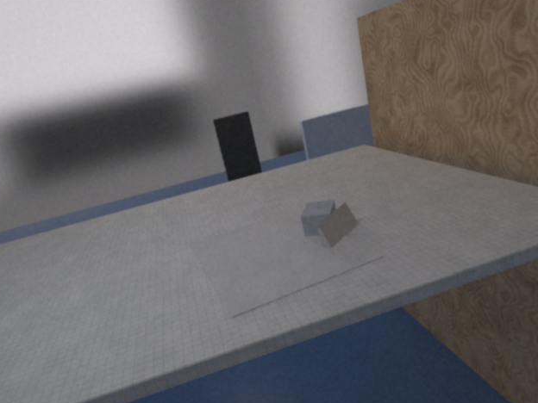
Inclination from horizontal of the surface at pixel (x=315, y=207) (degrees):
0
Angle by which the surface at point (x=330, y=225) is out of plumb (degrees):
25
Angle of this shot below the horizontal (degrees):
18
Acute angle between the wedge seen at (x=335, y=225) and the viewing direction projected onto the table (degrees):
39
